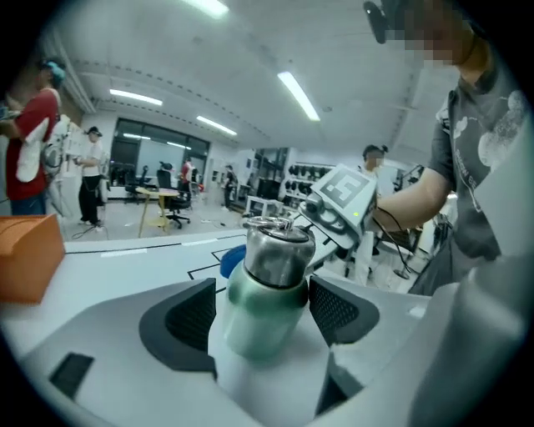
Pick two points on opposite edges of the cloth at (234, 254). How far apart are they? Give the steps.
Physical size ≈ 5.1 cm
Edges: (220, 274), (242, 244)
Size in the image = sqrt((242 - 220)^2 + (274 - 244)^2) = 37 px
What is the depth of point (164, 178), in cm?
192.9
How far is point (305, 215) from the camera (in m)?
0.20
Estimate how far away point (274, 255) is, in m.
0.07
